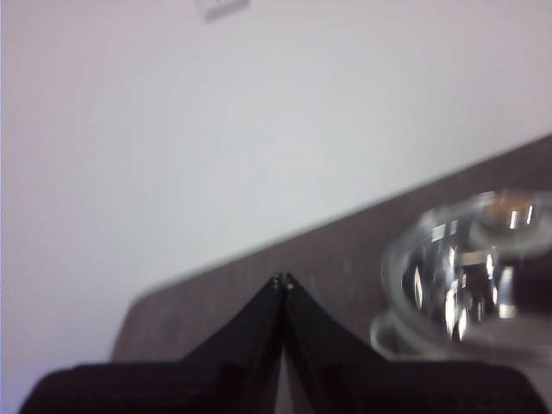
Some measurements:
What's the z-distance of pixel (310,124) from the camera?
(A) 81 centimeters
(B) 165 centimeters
A

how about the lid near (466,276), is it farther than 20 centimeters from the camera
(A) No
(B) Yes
B

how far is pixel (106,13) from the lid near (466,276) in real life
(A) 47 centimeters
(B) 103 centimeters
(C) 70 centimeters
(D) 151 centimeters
C

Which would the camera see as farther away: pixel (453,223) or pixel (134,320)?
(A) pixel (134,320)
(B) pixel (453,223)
A

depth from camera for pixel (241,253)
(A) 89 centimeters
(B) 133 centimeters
A

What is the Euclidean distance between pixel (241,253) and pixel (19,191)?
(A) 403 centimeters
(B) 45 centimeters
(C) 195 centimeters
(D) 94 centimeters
B

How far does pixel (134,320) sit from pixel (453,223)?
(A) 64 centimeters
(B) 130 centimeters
A

